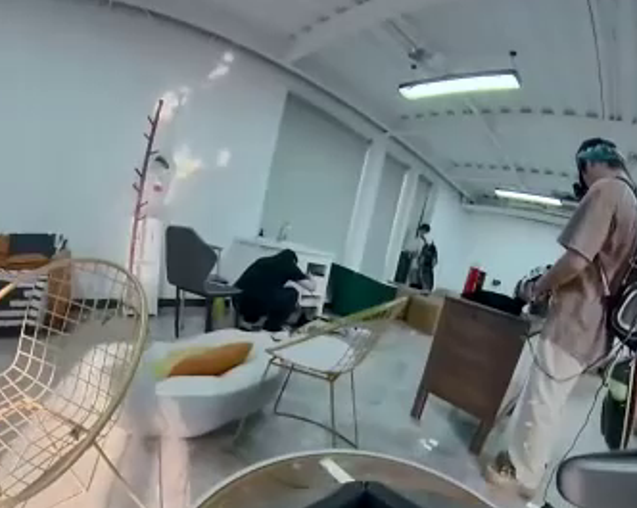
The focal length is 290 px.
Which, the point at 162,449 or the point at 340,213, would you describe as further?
the point at 340,213

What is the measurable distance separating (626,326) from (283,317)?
2.335 m

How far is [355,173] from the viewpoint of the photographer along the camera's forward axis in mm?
4273

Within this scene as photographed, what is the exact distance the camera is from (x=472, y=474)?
94.2cm

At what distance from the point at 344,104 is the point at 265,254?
2.364 m

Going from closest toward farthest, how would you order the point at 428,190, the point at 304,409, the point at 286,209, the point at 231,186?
1. the point at 304,409
2. the point at 231,186
3. the point at 286,209
4. the point at 428,190

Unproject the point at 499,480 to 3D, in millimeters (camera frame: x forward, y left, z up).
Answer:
(854, -796, -965)

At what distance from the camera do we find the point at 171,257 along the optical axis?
196.1cm

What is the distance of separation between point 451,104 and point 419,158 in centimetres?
158.1

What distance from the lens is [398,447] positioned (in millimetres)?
1121

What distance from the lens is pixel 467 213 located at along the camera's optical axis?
5.301 meters

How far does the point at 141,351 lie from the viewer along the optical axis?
42.0cm

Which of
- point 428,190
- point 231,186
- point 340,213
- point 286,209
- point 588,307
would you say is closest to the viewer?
point 588,307

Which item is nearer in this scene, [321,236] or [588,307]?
[588,307]

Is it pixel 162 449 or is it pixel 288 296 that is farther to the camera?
pixel 288 296

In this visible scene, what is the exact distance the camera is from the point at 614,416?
603mm

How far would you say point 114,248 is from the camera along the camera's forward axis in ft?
8.210

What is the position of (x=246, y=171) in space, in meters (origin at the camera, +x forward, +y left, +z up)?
(3.209, 0.768, 0.894)

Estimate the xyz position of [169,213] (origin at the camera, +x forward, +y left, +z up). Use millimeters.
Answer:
(2775, 1416, 429)

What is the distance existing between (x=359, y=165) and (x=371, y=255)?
140.3 cm

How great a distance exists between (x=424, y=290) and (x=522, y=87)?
10.470ft

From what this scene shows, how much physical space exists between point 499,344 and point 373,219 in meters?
3.610

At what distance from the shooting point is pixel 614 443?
57.8 cm
